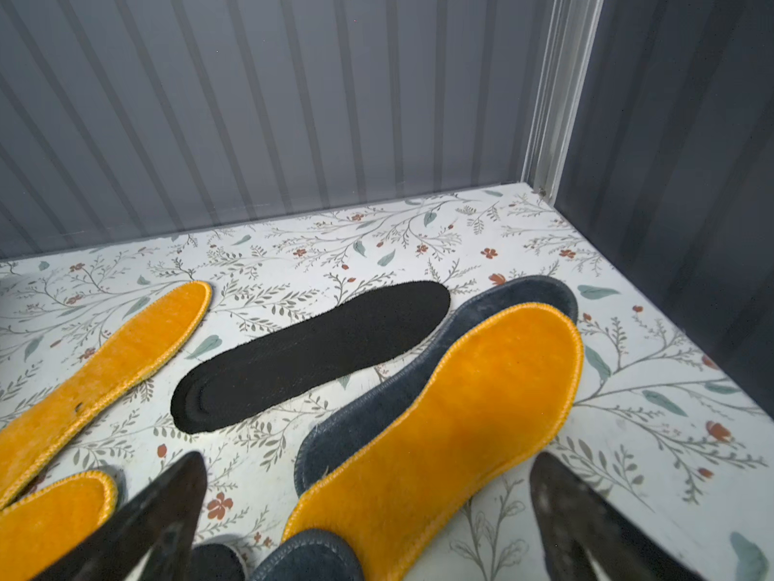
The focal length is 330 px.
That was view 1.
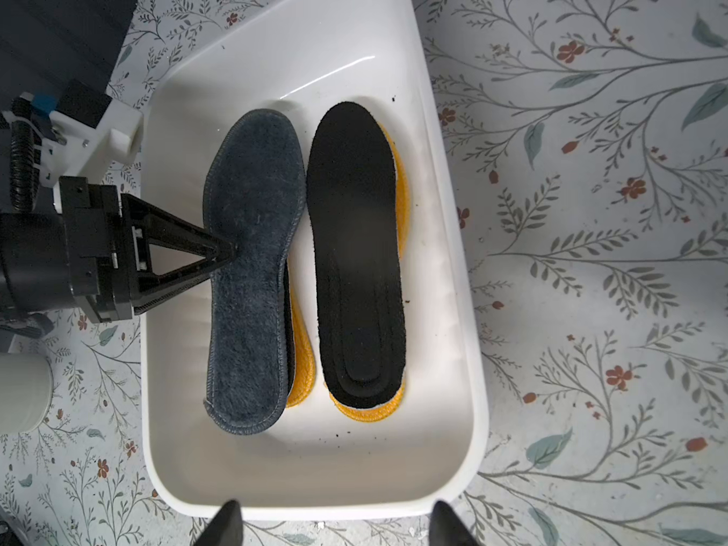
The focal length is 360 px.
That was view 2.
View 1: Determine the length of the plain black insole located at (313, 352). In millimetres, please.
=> It comes to about 235 millimetres.
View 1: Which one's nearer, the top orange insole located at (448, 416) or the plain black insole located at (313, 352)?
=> The top orange insole, it seems.
